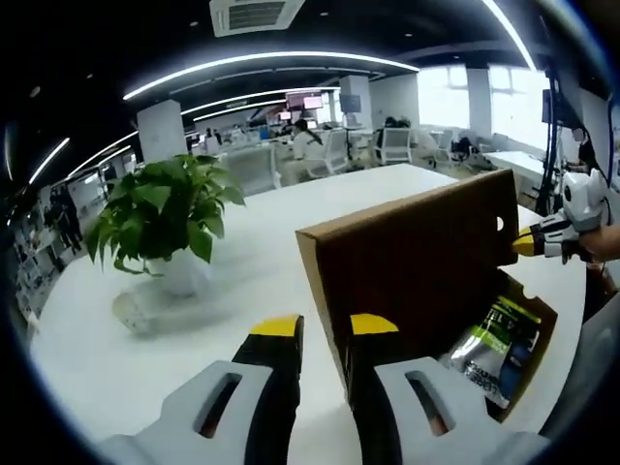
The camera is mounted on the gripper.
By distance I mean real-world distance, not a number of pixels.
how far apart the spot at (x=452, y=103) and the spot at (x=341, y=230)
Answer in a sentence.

distance from the spot at (x=452, y=103) to the spot at (x=341, y=230) is roughly 5.91 metres

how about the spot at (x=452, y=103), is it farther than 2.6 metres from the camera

yes

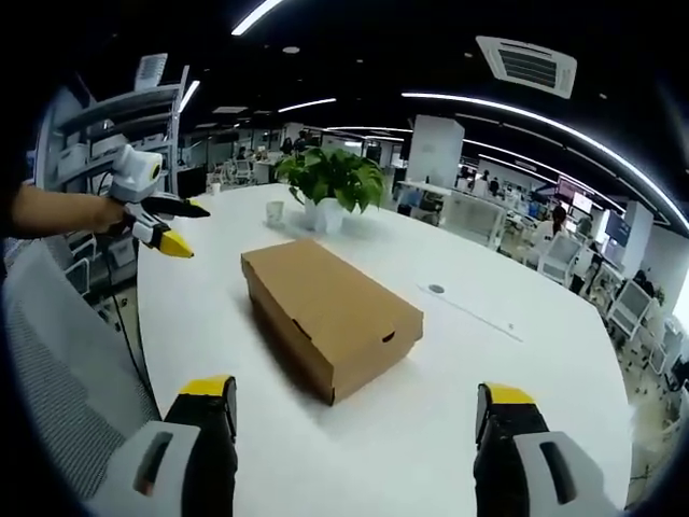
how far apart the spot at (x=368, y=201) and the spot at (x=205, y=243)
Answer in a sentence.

distance from the spot at (x=368, y=201) to the spot at (x=205, y=243) is roughly 0.58 metres

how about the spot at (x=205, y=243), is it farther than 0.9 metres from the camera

no

